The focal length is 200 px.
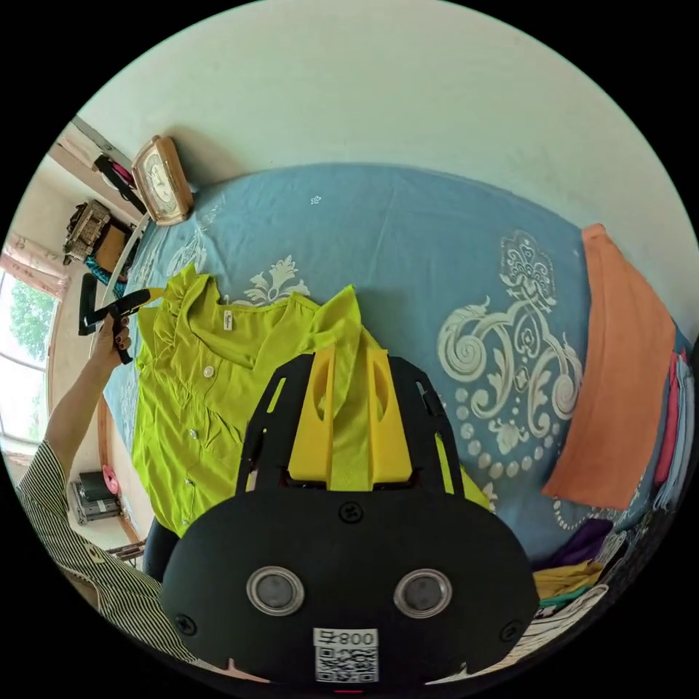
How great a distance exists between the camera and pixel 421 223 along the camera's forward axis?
28.9 centimetres

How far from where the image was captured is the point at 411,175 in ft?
1.015

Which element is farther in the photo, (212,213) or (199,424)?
(212,213)

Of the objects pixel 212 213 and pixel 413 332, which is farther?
pixel 212 213

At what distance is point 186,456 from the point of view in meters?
0.319

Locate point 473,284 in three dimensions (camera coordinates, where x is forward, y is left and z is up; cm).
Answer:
(25.9, -17.5, 10.6)

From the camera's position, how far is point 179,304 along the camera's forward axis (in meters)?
0.367

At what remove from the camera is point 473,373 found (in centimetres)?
24.3

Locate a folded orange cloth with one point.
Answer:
(619, 393)

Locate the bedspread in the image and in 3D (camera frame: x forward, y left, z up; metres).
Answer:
(408, 240), at (0.289, -0.086, 0.185)

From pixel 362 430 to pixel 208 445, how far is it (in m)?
0.304

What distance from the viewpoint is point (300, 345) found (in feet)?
0.954

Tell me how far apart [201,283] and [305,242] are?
0.843 ft

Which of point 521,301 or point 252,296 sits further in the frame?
point 252,296

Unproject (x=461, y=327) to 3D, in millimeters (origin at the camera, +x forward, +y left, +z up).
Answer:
(255, -147, 40)

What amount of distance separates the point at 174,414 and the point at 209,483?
17.7 centimetres

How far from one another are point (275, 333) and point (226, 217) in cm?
42.6

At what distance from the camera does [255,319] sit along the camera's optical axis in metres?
0.328

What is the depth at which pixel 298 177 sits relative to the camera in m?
0.375
